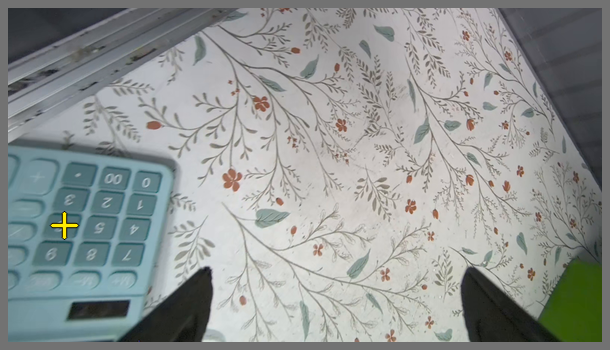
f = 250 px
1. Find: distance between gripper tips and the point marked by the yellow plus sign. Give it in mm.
206 mm
